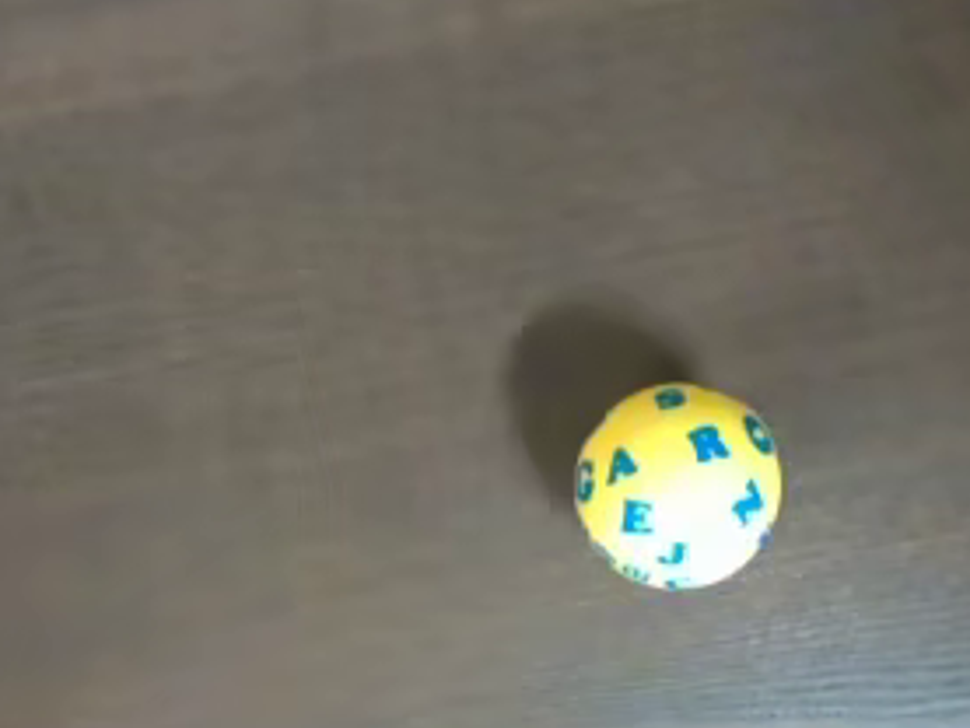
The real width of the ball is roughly 6.3 centimetres.
